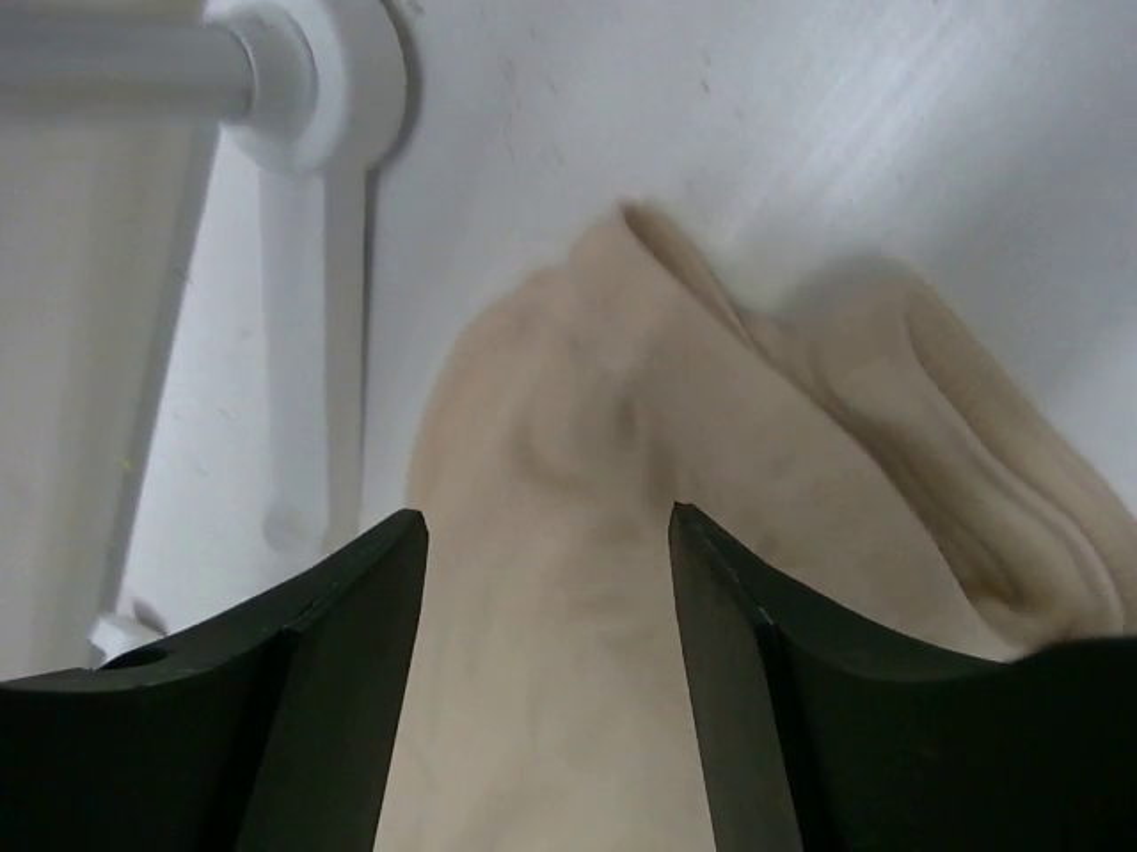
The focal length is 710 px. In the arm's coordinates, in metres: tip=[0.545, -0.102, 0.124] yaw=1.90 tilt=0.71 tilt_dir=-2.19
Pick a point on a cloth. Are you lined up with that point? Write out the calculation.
Cloth: at (610, 394)
Going straight down, the gripper lands at: (667, 424)
Offset right in the image ≈ -0.020 m
Offset up in the image ≈ 0.006 m
Image right, in the arm's axes = (cos(yaw), sin(yaw)) = (cos(1.90), sin(1.90)) = (-0.323, 0.946)
Image up, in the arm's axes = (-sin(yaw), cos(yaw)) = (-0.946, -0.323)
Move = offset right × image right + offset up × image up = -0.020 × (-0.323, 0.946) + 0.006 × (-0.946, -0.323) = (0.001, -0.021) m
Target = tip + move = (0.545, -0.102) + (0.001, -0.021) = (0.546, -0.123) m
Length of the move = √(0.001² + (-0.021)²) = 0.021 m
Lined up (within 0.02 m)? 0.021 ≥ 0.02, so no
